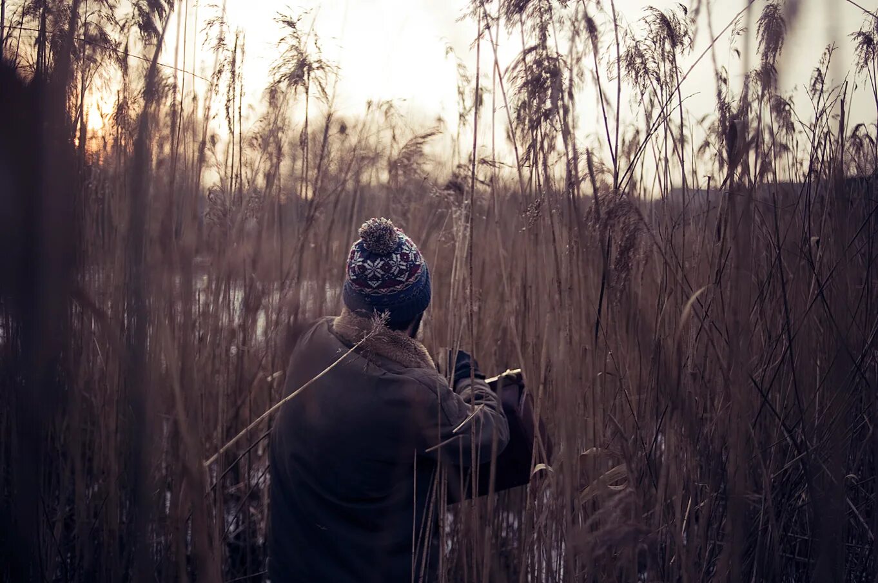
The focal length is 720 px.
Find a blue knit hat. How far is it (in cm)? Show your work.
Location: (386, 273)
Edge pixels: (368, 220), (404, 323)
Apparent size = sqrt((404 - 368)^2 + (323 - 220)^2) = 109 px
True size: about 28.0 cm
Distance from the camera = focal length * true size / apparent size = 720 * 28.0 / 109 = 185.0 cm
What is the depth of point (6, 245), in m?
0.868
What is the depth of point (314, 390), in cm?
182.2
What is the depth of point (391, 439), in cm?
177.4
